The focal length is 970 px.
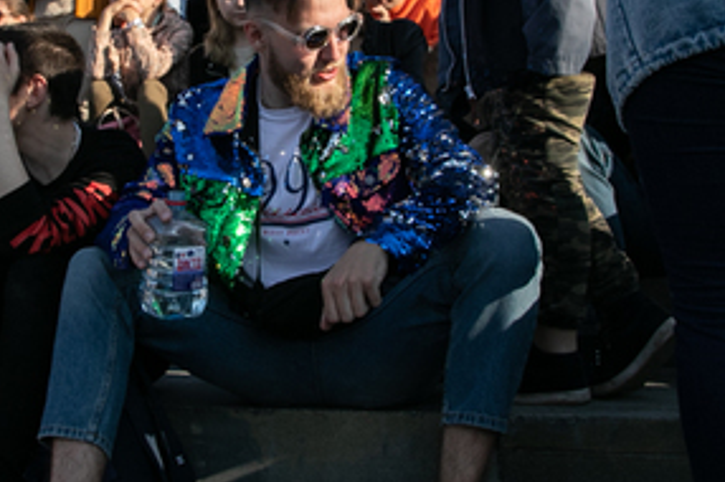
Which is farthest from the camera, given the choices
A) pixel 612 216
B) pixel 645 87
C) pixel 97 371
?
pixel 612 216

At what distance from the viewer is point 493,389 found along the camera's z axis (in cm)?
232

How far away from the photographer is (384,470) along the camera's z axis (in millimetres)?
2671

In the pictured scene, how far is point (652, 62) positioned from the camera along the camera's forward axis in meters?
1.64

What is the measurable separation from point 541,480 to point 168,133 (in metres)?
1.32

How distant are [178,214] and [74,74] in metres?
0.78

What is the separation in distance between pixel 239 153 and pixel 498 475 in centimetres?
104

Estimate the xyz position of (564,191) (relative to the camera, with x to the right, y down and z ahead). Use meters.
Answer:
(0.53, -0.14, 2.69)

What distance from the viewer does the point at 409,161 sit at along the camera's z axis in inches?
100

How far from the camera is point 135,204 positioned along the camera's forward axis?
2572 millimetres

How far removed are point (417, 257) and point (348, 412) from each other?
49 cm

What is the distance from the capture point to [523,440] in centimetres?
259

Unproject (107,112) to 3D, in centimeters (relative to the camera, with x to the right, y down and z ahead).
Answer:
(-128, -64, 478)

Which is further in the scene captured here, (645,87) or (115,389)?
(115,389)

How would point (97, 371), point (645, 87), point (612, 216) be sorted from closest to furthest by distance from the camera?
point (645, 87) → point (97, 371) → point (612, 216)

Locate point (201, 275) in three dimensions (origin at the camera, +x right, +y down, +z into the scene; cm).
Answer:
(-41, 9, 247)

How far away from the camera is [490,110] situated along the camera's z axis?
2.83 m

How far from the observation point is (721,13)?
1.56m

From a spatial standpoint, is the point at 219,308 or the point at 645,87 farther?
the point at 219,308

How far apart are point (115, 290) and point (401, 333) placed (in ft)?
2.38

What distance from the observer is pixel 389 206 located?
2529 mm

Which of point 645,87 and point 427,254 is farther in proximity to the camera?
point 427,254

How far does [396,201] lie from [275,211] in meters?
0.33
